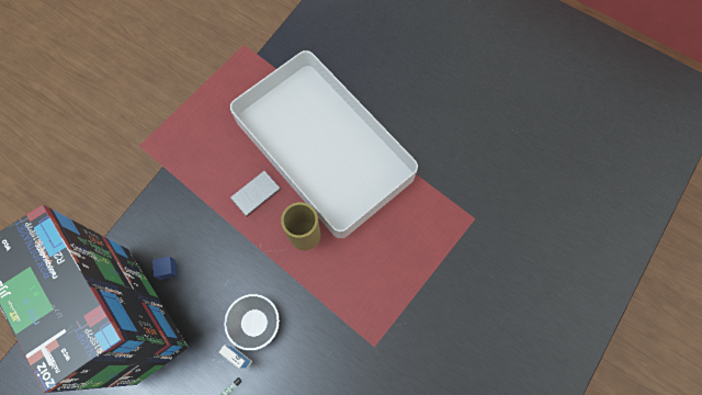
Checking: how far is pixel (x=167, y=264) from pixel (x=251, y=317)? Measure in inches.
6.0 inches
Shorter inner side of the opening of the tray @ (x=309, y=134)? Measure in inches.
6.6 inches
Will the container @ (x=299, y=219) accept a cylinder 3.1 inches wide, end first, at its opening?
No
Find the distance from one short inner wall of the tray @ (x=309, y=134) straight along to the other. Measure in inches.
11.2 inches
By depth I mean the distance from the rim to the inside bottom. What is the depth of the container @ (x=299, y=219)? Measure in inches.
3.4 inches
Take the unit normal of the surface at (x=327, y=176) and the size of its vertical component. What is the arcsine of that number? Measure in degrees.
90°
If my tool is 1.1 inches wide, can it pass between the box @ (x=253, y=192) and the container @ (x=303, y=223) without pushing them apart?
Yes
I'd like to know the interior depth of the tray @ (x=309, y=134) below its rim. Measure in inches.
1.7 inches
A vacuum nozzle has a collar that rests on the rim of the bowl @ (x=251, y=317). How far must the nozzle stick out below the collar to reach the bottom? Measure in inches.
0.8 inches
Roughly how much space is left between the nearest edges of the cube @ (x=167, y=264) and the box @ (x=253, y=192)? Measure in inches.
5.0 inches
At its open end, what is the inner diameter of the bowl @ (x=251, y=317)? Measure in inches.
3.0 inches
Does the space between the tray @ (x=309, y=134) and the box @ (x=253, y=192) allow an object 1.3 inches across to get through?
No
